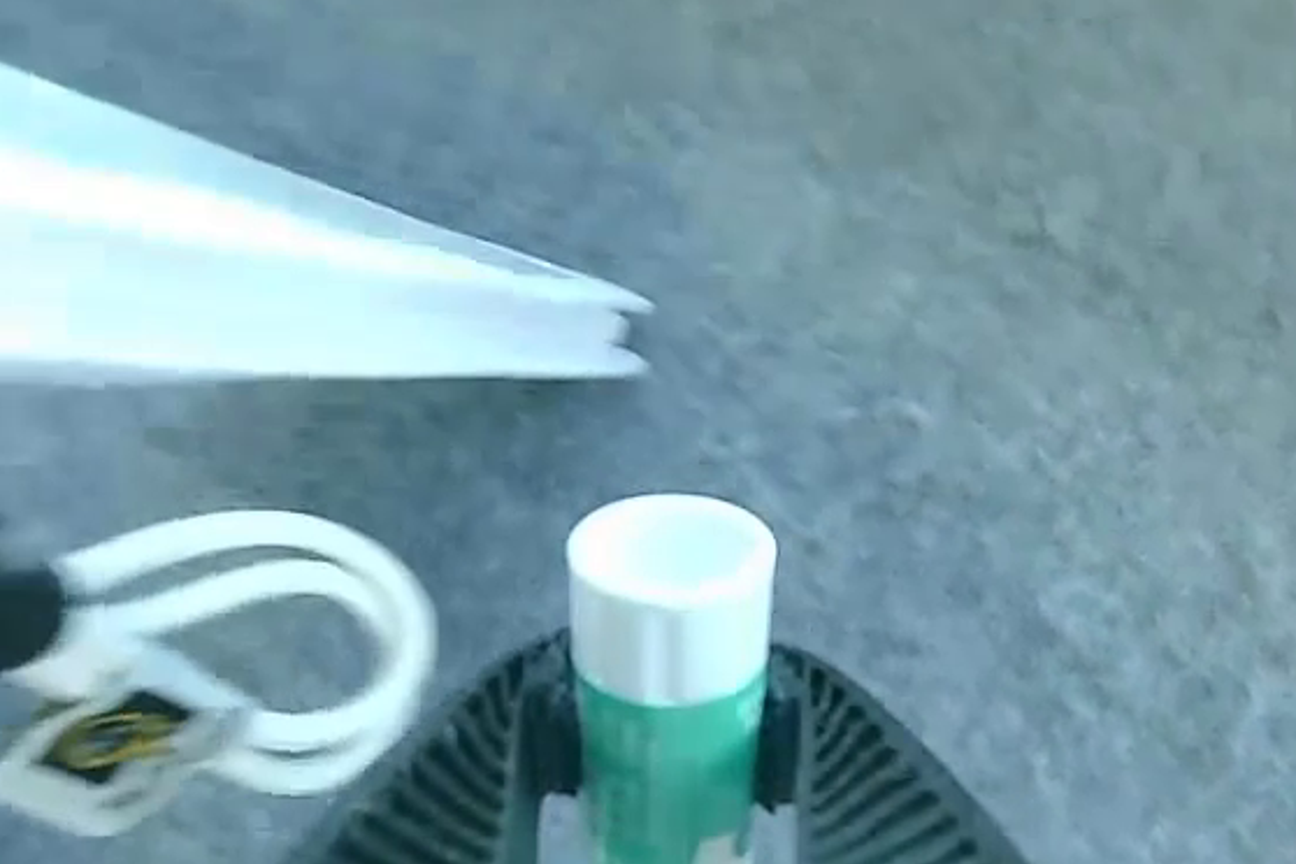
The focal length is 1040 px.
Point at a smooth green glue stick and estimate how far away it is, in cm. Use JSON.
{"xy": [677, 632], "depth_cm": 10.4}
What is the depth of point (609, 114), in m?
0.310
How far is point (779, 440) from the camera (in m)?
0.270
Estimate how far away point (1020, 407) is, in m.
0.269
